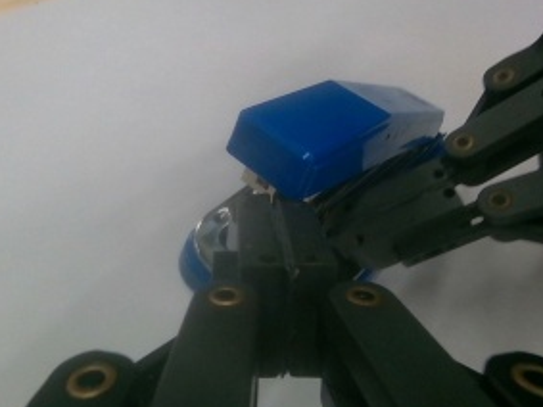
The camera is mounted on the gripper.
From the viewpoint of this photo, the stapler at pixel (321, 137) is nine centimetres away.
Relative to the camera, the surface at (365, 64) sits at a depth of twenty-six centimetres.
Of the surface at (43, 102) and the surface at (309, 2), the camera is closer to the surface at (43, 102).
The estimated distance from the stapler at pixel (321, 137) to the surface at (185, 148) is eleven centimetres.
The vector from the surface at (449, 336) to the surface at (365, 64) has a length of seventeen centimetres.
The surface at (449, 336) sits fifteen centimetres from the camera.
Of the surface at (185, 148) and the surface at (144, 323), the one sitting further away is the surface at (185, 148).
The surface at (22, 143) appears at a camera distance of eighteen centimetres.
